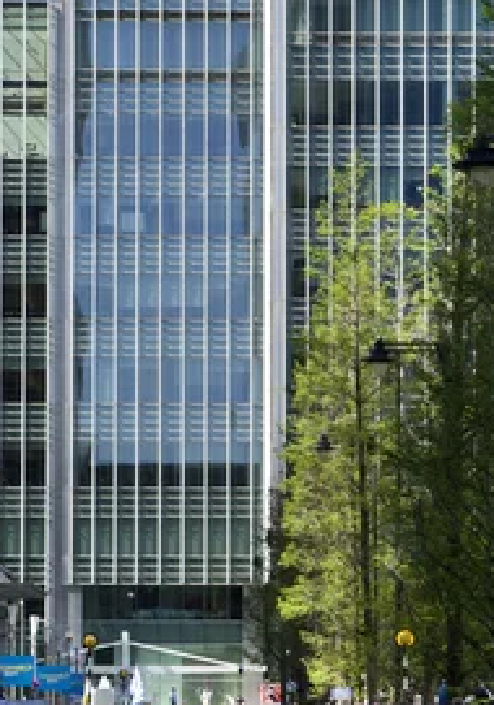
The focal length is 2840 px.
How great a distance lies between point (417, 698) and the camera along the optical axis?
65379 mm

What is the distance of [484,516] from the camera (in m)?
43.5

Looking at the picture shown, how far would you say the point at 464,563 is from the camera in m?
43.2

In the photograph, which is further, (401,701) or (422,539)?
(401,701)

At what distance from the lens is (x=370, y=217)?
224 feet

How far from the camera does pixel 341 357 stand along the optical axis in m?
67.8

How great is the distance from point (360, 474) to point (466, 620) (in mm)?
12652

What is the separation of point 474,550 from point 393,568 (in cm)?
1802

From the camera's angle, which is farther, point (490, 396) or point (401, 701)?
point (401, 701)

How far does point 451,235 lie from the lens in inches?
1843

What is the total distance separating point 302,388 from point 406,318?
4034 millimetres

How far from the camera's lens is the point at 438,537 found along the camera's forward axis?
145ft

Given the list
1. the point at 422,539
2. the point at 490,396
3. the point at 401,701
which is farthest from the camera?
the point at 401,701

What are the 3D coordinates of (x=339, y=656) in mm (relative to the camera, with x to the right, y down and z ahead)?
(2421, 7979, 74202)

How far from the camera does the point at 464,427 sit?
42.9 metres

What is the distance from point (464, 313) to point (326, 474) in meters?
27.2

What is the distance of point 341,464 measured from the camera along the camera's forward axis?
223 feet

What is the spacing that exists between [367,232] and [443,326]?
82.0 ft

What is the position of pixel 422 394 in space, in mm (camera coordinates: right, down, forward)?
(3066, 727, 49511)

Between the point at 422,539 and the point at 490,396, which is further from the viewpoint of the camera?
the point at 422,539

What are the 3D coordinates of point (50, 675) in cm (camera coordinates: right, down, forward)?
(-441, 723, 6350)

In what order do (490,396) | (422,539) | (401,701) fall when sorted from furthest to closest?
(401,701) → (422,539) → (490,396)

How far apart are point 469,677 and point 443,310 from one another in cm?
1676
